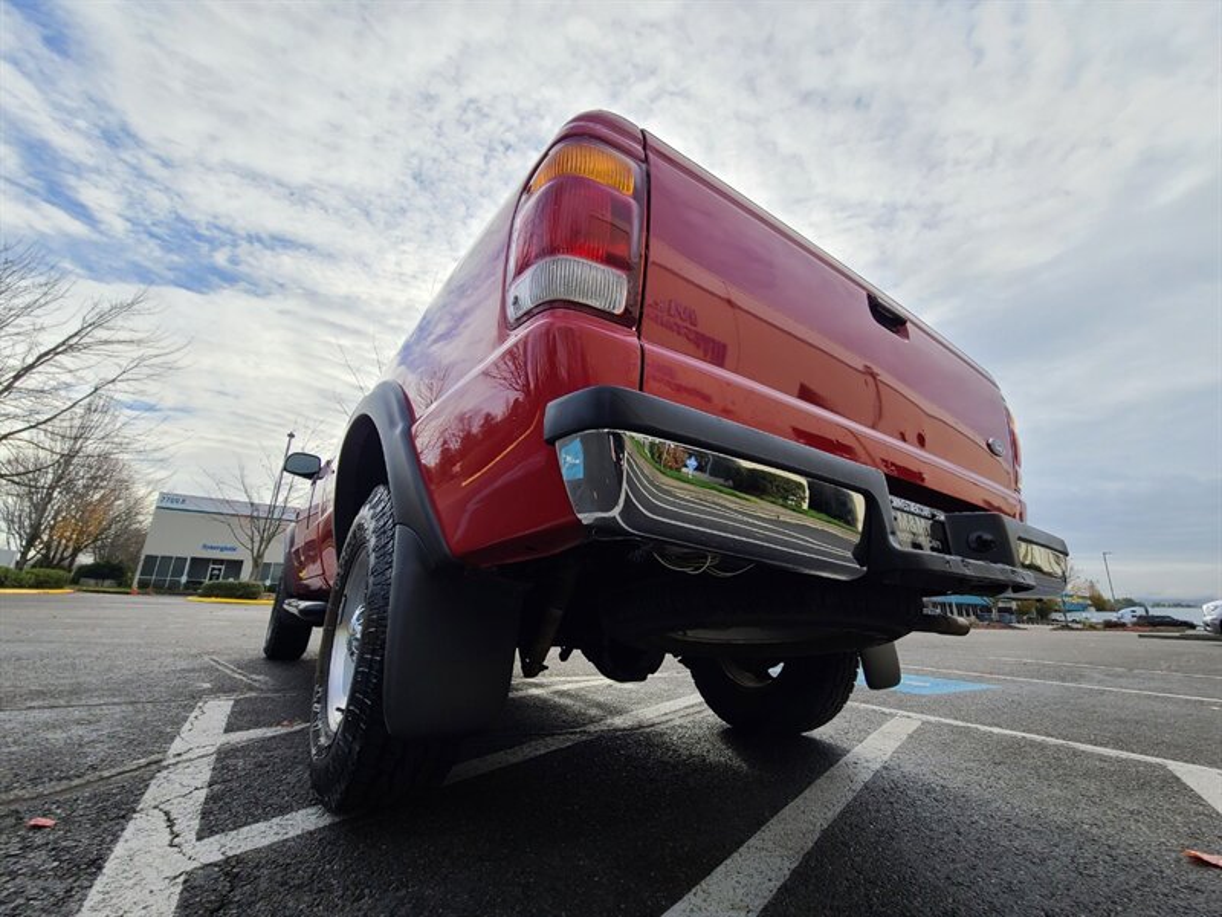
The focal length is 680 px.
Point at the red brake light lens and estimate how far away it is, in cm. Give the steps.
Location: (578, 234)
Edge pixels: (559, 304), (601, 147)
Size in the image = √((601 − 559)² + (304 − 147)²) = 163 px
Actual size ≈ 33.1 cm
Depth = focal length × actual size / size in the image = 680 × 33.1 / 163 = 138.1 cm
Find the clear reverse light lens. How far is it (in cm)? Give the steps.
Location: (568, 286)
Edge pixels: (509, 288), (627, 285)
Size in the image = √((627 − 509)² + (288 − 285)²) = 118 px
Actual size ≈ 23.1 cm
Depth = focal length × actual size / size in the image = 680 × 23.1 / 118 = 133.1 cm
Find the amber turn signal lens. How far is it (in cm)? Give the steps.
Location: (585, 167)
Edge pixels: (541, 165), (631, 170)
Size in the image = √((631 − 541)² + (170 − 165)²) = 90 px
Actual size ≈ 19.4 cm
Depth = focal length × actual size / size in the image = 680 × 19.4 / 90 = 146.6 cm
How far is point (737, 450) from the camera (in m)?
1.24
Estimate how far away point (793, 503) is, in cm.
129.2
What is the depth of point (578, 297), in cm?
130.4
